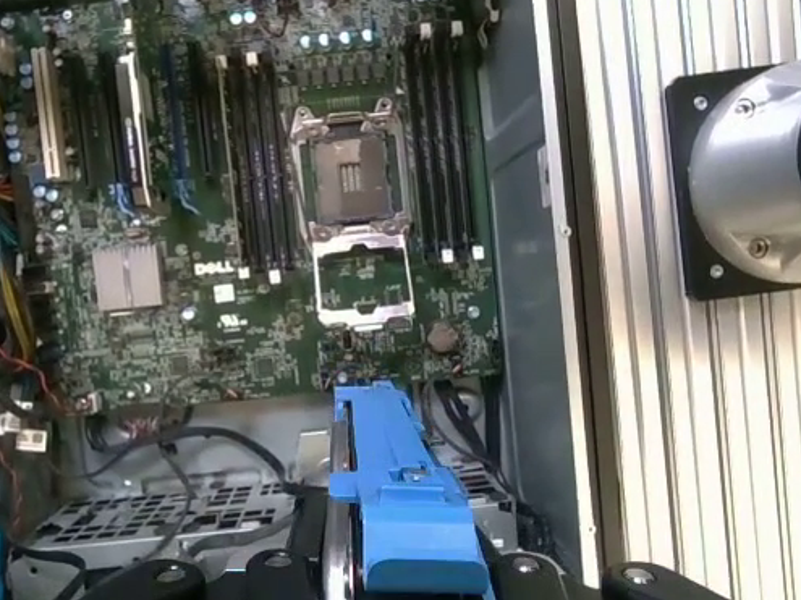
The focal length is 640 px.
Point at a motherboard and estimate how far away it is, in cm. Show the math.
Position in the image: (245, 141)
Edge pixels: (20, 178), (483, 142)
Apparent size = sqrt((483 - 20)**2 + (178 - 142)**2) = 464 px
True size ~ 31.7 cm
Distance from the camera = focal length * true size / apparent size = 640 * 31.7 / 464 = 43.7 cm
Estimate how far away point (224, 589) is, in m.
0.109
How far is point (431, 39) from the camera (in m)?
0.426
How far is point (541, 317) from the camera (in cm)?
33.6
